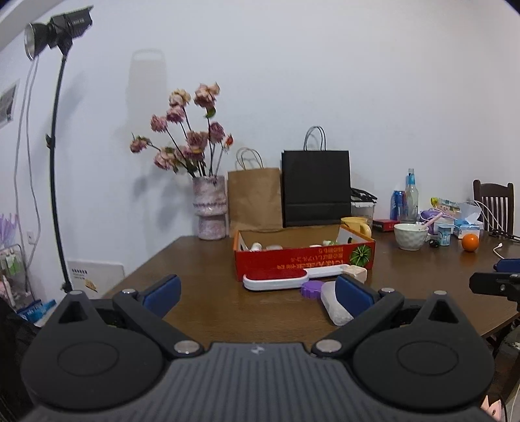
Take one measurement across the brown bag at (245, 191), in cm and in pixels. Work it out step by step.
Real size ≈ 20.9 cm
Edge pixels: (227, 192), (280, 190)
Size in the image = sqrt((280 - 227)^2 + (192 - 190)^2) = 53 px
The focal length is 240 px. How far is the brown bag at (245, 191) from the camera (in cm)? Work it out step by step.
Distance = focal length * real size / size in the image = 240 * 20.9 / 53 = 94.6 cm
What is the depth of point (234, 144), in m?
0.967
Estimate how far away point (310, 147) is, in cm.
95.8
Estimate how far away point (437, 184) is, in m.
0.958
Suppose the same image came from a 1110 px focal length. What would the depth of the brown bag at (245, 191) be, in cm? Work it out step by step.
Distance = focal length * real size / size in the image = 1110 * 20.9 / 53 = 437.7 cm
